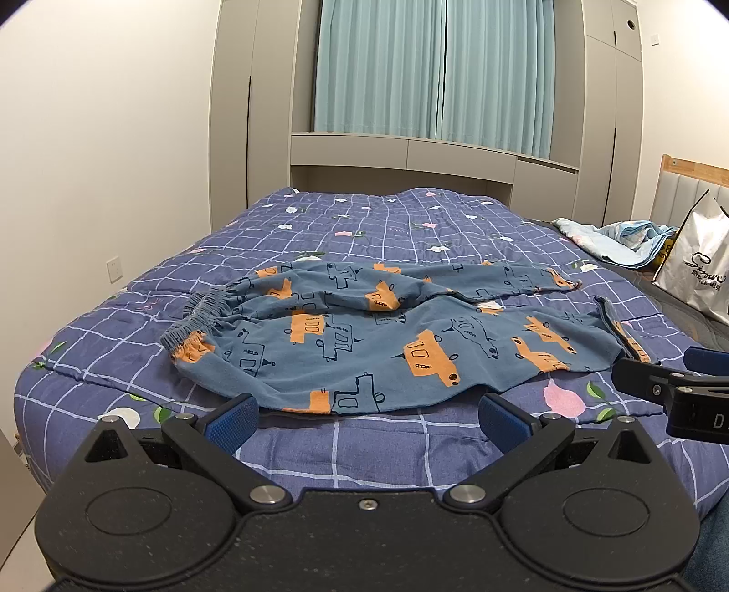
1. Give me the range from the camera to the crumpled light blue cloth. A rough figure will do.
43 inches
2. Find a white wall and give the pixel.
(114, 159)
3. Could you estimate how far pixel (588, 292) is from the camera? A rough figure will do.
21 inches
